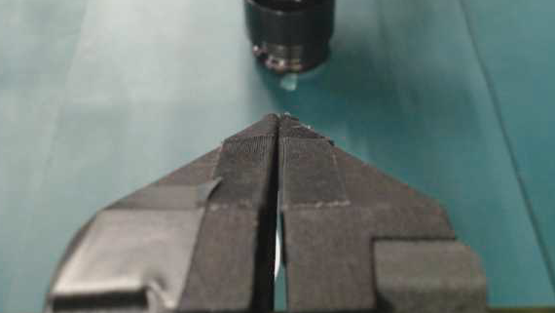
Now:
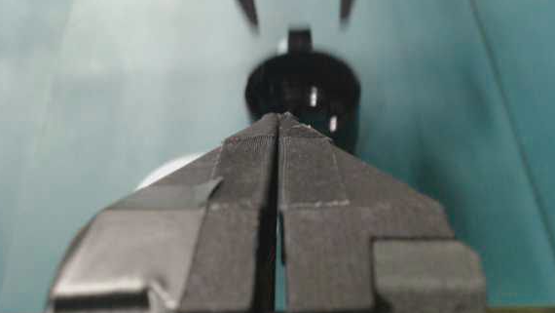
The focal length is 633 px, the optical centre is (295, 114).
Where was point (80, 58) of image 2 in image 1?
[86, 88]
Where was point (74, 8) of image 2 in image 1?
[81, 39]
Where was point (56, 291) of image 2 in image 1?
on the gripper
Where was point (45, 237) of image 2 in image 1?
[50, 267]
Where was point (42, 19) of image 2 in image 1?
[49, 50]
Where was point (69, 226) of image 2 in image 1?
hidden
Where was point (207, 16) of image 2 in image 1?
[212, 47]
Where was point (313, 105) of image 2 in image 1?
hidden
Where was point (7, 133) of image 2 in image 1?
[13, 162]
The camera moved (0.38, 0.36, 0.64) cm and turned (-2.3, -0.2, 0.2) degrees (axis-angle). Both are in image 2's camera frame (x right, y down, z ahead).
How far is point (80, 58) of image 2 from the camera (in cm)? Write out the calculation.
Match in image 1: (86, 88)
Lens distortion: small
Corrected for the turn = (86, 88) rotated by (2.3, 0.2, -0.2) degrees = (88, 63)
Shift in x = 88 - 80 = 8 px, too small to triangulate
Estimated depth ≈ 49.9 cm
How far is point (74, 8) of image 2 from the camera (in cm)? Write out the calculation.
Match in image 1: (81, 39)
Lens distortion: small
Corrected for the turn = (81, 39) rotated by (2.3, 0.2, -0.2) degrees = (82, 14)
Shift in x = 82 - 74 = 8 px, too small to triangulate
Estimated depth ≈ 53.6 cm
